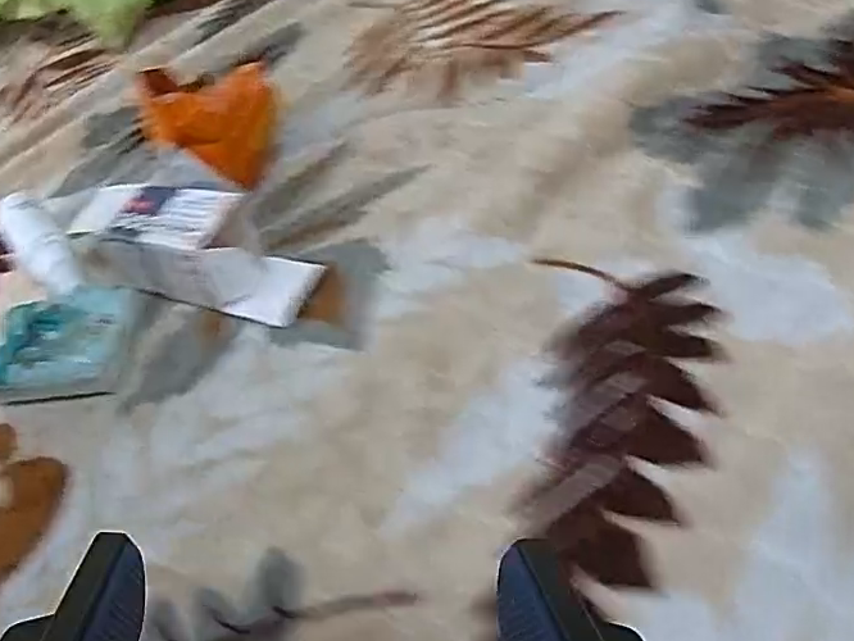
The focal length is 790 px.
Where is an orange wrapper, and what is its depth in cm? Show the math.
Location: (221, 119)
Endpoints: (144, 131), (275, 123)
Apparent span = sqrt((275 - 144)^2 + (131 - 123)^2) = 131 px
Real span ≈ 6.5 cm
Depth = focal length * real span / apparent span = 790 * 6.5 / 131 = 39.2 cm
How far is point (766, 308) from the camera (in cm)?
23.2
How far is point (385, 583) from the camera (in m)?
0.23
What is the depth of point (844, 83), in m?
0.28
